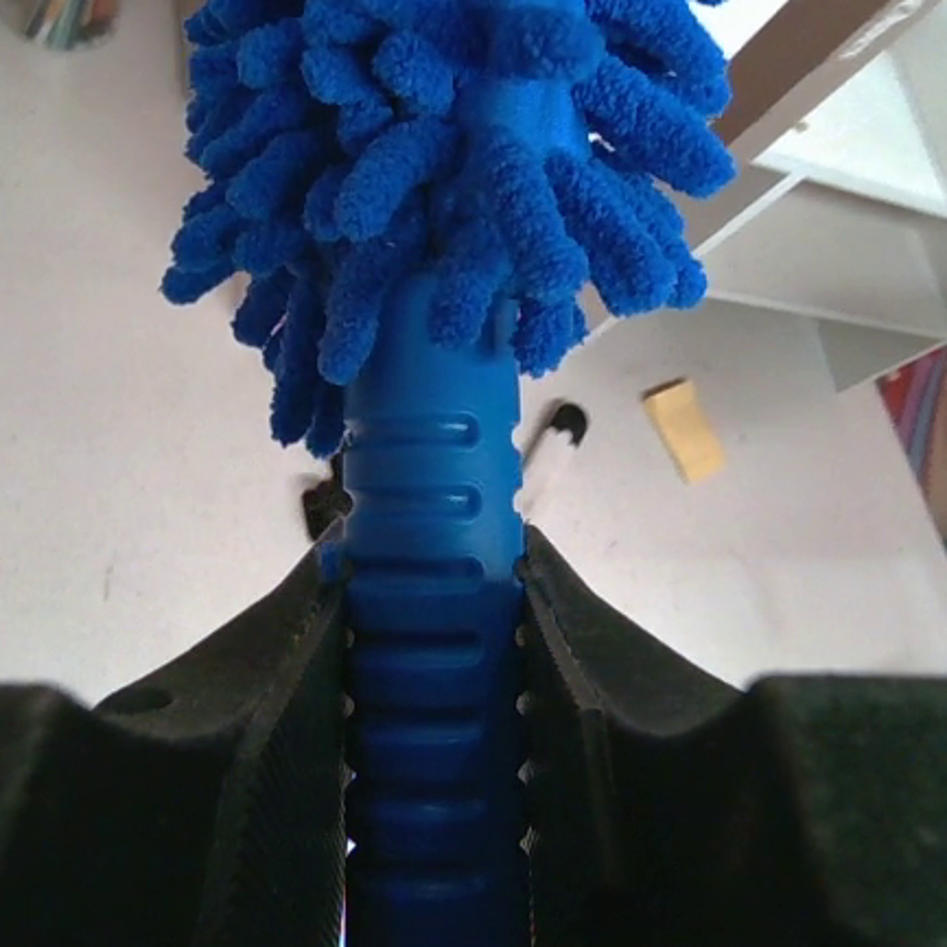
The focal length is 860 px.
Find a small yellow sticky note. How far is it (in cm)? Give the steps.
Position in the image: (674, 410)
Endpoints: (666, 388), (710, 476)
Size in pixels = sqrt((710 - 666)^2 + (476 - 388)^2) = 98 px
Actual size: about 7.9 cm
Depth = focal length * actual size / size in pixels = 860 * 7.9 / 98 = 69.3 cm
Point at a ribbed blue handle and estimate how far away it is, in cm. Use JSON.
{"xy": [431, 464], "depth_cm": 10.9}
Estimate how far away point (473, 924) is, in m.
0.101
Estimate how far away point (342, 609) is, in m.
0.107
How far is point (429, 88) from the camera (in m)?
0.098
